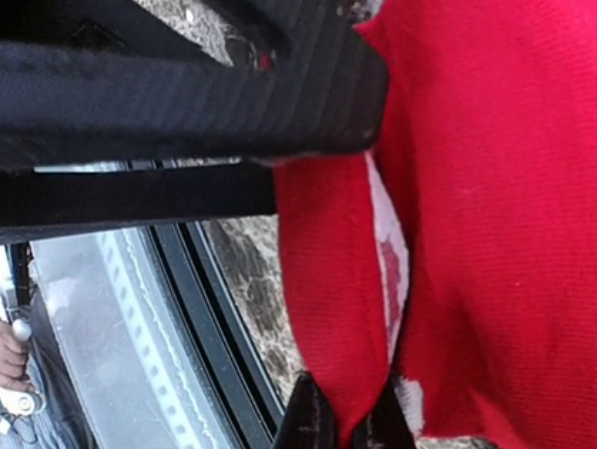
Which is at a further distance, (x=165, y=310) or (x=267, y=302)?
(x=165, y=310)

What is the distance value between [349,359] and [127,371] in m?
0.25

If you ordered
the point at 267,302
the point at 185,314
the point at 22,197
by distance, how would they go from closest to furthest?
the point at 22,197
the point at 267,302
the point at 185,314

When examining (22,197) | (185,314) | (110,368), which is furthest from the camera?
(110,368)

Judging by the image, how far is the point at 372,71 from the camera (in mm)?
69

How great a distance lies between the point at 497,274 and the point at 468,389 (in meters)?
0.02

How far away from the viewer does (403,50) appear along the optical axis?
74 mm

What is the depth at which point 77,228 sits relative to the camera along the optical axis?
0.08 metres

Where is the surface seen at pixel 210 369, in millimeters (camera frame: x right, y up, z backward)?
(-36, -58, -187)

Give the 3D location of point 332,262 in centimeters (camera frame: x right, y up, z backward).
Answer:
(0.5, -0.6, -7.1)

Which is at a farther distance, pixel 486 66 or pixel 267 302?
pixel 267 302

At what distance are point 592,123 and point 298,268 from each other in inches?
1.83

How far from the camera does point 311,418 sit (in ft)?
0.21

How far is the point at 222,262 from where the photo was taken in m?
0.16

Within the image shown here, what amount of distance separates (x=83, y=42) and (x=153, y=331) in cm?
15.7

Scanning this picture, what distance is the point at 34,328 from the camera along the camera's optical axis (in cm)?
84.2

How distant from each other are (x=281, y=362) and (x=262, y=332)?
1.1 centimetres

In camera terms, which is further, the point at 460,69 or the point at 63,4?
the point at 63,4

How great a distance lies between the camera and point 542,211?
5.9 centimetres

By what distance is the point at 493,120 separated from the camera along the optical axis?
6.3 cm

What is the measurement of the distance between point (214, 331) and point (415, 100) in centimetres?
12.4

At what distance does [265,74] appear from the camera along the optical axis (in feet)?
0.20

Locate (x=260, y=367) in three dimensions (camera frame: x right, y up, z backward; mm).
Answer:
(-13, -45, -152)
